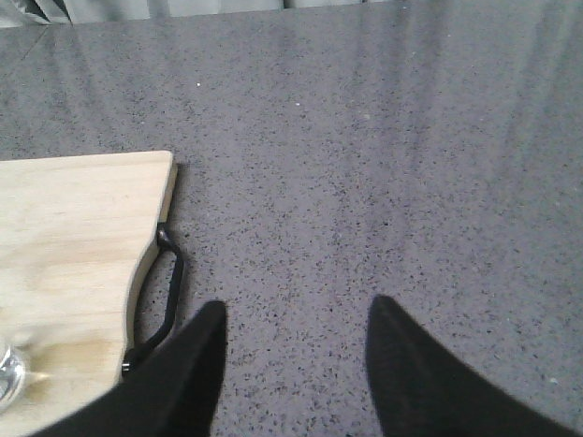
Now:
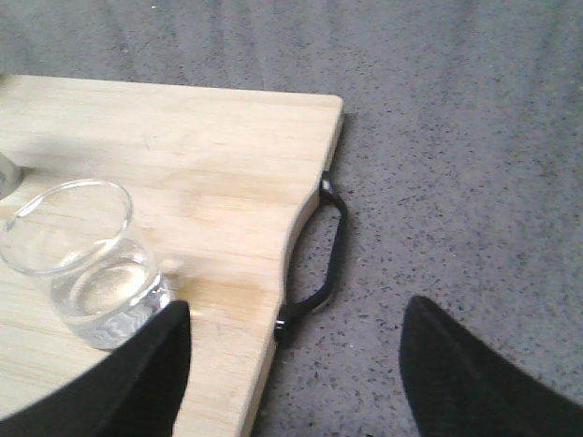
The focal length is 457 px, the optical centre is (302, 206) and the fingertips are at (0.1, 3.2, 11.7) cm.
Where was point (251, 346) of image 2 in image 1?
[101, 391]
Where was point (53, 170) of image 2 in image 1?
out of view
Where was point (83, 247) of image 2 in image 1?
out of view
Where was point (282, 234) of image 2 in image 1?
[123, 288]
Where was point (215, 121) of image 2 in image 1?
[54, 191]
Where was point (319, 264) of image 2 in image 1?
[162, 305]
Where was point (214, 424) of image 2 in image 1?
out of view
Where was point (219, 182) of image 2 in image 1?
[61, 251]
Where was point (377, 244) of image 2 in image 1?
[211, 277]
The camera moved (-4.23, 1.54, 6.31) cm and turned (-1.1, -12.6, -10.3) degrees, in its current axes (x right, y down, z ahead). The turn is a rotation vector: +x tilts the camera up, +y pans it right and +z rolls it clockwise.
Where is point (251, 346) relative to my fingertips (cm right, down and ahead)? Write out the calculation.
In image 1: (101, 391)
Lens distortion: small
With the camera's turn undone = (101, 391) rotated by (1.1, 12.6, 10.3) degrees = (187, 341)
Disparity in x = 187 - 251 = -64 px
Pixels from centre = 187 - 302 = -115 px
Depth = (focal length * move right - pixels from centre * move ahead) / disparity = (457 * (-4.23) - (-115) * 6.31) / (-64) = (-1933.11 - (-725.65)) / (-64) = -1207.46 / (-64) = 18.9 cm
Right of the camera = (x - centre x) * depth / focal length = (251 - 302) * 18.9 / 457 = -2.1 cm
Down from the camera = (y - centre y) * depth / focal length = (346 - 206) * 18.9 / 457 = 5.8 cm
Offset = (right, down, depth) - fingertips = (-2.1, 5.8, 18.9) - (0.1, 3.2, 11.7) = (-2.2, 2.6, 7.2) cm
Between the fingers? no
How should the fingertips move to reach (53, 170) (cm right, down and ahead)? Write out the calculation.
In image 1: out of view, so can't triangulate
Estimated depth: about 30.2 cm
Right of the camera: about -16.3 cm
Down from the camera: about -2.3 cm
Offset = (right, down, depth) - fingertips = (-16.3, -2.3, 30.2) - (0.1, 3.2, 11.7) = (-16.4, -5.5, 18.5) cm
Between the fingers? no
